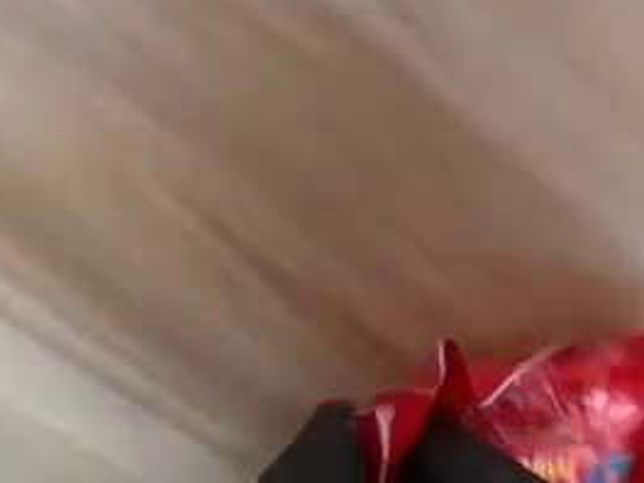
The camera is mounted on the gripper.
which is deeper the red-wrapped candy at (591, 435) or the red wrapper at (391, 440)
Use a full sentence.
Of the red-wrapped candy at (591, 435) and the red wrapper at (391, 440), the more remote from the camera is the red-wrapped candy.
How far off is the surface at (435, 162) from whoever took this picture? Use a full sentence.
The range from the camera to the surface at (435, 162) is 109 mm.
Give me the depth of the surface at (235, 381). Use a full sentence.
The surface at (235, 381) has a depth from the camera of 119 mm.
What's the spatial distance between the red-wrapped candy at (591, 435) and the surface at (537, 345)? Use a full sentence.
The Euclidean distance from the red-wrapped candy at (591, 435) to the surface at (537, 345) measures 15 mm.
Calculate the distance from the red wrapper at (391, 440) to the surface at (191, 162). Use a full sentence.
Going straight from the red wrapper at (391, 440) to the surface at (191, 162) covers 45 mm.
